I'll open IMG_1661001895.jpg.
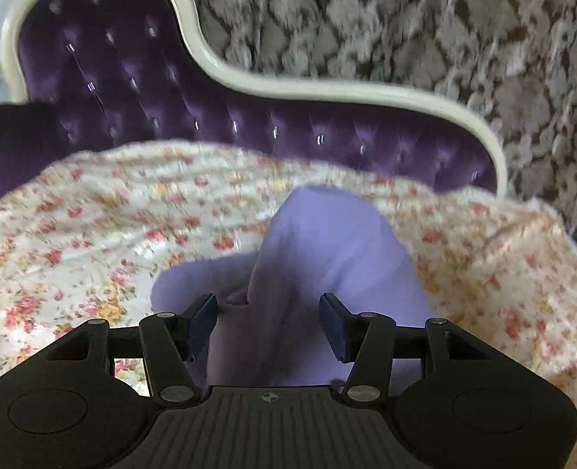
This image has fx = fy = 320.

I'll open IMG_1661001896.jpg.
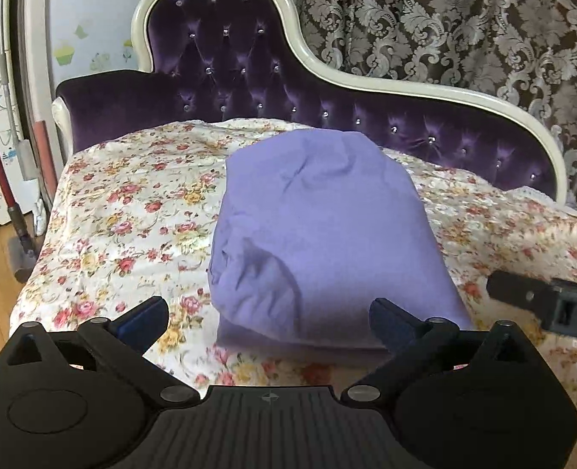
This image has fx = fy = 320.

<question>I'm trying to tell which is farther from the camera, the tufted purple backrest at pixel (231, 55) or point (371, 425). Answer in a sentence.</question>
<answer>Of the tufted purple backrest at pixel (231, 55) and point (371, 425), the one with the larger depth is the tufted purple backrest at pixel (231, 55).</answer>
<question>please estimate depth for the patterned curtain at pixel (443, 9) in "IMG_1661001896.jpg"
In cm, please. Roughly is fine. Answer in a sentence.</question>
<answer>The z-distance from the camera to the patterned curtain at pixel (443, 9) in "IMG_1661001896.jpg" is 49 centimeters.</answer>
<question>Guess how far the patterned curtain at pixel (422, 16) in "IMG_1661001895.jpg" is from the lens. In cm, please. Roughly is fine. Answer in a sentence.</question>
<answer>Looking through the camera, the patterned curtain at pixel (422, 16) in "IMG_1661001895.jpg" is about 48 centimeters away.</answer>
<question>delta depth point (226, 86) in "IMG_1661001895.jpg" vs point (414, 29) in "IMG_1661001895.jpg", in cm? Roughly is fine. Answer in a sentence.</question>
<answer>Measured from the camera, point (226, 86) in "IMG_1661001895.jpg" sits behind point (414, 29) in "IMG_1661001895.jpg" by 12 centimeters.</answer>
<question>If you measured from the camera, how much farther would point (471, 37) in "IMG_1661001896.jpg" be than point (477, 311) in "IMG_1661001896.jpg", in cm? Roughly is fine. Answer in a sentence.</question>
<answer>Taking point (477, 311) in "IMG_1661001896.jpg" as the reference, point (471, 37) in "IMG_1661001896.jpg" is farther away by 24 centimeters.</answer>
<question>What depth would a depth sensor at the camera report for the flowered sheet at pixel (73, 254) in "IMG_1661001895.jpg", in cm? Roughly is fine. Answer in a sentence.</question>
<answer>The photo places the flowered sheet at pixel (73, 254) in "IMG_1661001895.jpg" at a depth of 32 centimeters.</answer>
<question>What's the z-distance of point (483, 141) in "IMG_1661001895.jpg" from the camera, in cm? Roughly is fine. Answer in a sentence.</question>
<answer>In camera coordinates, point (483, 141) in "IMG_1661001895.jpg" has a depth of 59 centimeters.</answer>
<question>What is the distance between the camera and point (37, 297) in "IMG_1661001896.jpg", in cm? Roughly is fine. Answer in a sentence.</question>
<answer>Relative to the camera, point (37, 297) in "IMG_1661001896.jpg" sits at a depth of 27 centimeters.</answer>
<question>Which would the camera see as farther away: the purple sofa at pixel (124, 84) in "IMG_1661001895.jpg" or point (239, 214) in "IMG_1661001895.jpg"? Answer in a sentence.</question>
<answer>When the purple sofa at pixel (124, 84) in "IMG_1661001895.jpg" and point (239, 214) in "IMG_1661001895.jpg" are compared by camera distance, the farther is the purple sofa at pixel (124, 84) in "IMG_1661001895.jpg".</answer>
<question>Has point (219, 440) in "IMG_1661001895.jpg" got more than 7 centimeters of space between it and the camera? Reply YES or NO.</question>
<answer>NO</answer>
